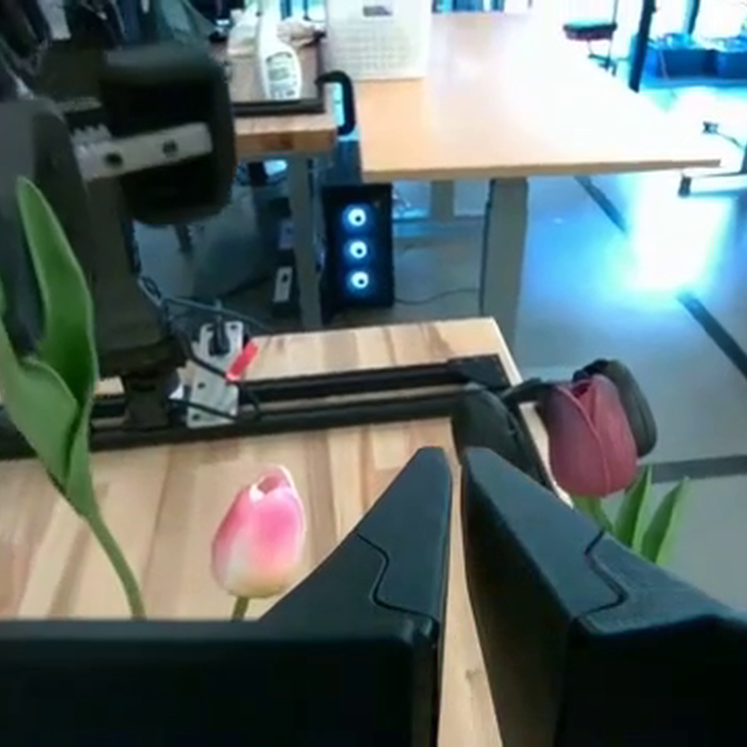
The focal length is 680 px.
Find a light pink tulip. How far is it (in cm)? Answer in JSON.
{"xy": [262, 532], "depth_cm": 22.4}
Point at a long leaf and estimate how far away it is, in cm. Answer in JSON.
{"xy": [658, 540], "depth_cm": 30.0}
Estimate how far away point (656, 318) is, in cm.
241.7
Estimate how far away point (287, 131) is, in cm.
153.1
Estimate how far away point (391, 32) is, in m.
1.823
